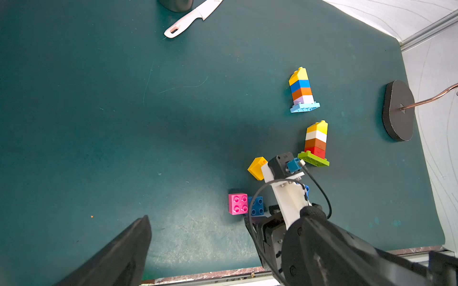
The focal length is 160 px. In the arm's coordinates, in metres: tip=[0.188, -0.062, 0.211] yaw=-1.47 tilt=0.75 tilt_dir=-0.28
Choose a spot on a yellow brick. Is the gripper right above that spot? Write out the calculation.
Yellow brick: pixel (299, 74)
Going straight down, the gripper lands at: (190, 195)
Offset right in the image ≈ 0.240 m
Offset up in the image ≈ 0.247 m
Image right, in the arm's axes = (cos(yaw), sin(yaw)) = (cos(-1.47), sin(-1.47)) = (0.101, -0.995)
Image up, in the arm's axes = (-sin(yaw), cos(yaw)) = (0.995, 0.101)
Move = offset right × image right + offset up × image up = 0.240 × (0.101, -0.995) + 0.247 × (0.995, 0.101) = (0.270, -0.214) m
New position = tip + move = (0.188, -0.062) + (0.270, -0.214) = (0.458, -0.276) m
Distance to move = √(0.270² + (-0.214)²) = 0.345 m
Lined up (within 0.02 m)? 0.345 ≥ 0.02, so no
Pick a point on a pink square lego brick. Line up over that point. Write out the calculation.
Pink square lego brick: pixel (237, 199)
Going straight down, the gripper lands at: (190, 195)
Offset right in the image ≈ 0.085 m
Offset up in the image ≈ -0.009 m
Image right, in the arm's axes = (cos(yaw), sin(yaw)) = (cos(-1.47), sin(-1.47)) = (0.101, -0.995)
Image up, in the arm's axes = (-sin(yaw), cos(yaw)) = (0.995, 0.101)
Move = offset right × image right + offset up × image up = 0.085 × (0.101, -0.995) + (-0.009) × (0.995, 0.101) = (0.000, -0.085) m
New position = tip + move = (0.188, -0.062) + (0.000, -0.085) = (0.188, -0.147) m
Distance to move = √(0.000² + (-0.085)²) = 0.085 m
Already lined up (within 0.02 m)? 0.085 ≥ 0.02, so no
